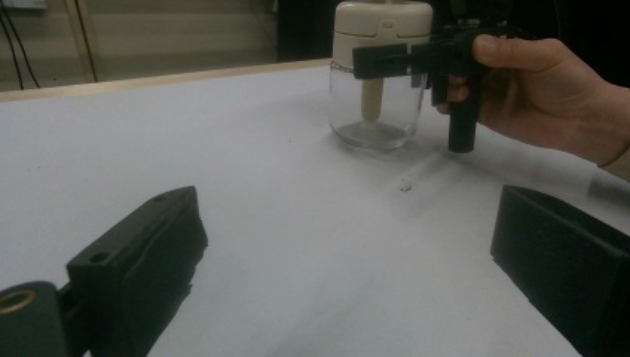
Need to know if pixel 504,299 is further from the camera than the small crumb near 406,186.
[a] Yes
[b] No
b
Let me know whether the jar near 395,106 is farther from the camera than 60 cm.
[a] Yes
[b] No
b
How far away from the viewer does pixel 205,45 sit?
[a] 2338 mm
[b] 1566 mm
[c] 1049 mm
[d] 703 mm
b
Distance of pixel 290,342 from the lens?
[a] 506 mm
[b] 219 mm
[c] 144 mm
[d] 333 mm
c
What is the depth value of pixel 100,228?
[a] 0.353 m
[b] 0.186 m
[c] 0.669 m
b
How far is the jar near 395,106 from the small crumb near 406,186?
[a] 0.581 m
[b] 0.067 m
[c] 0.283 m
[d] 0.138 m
b
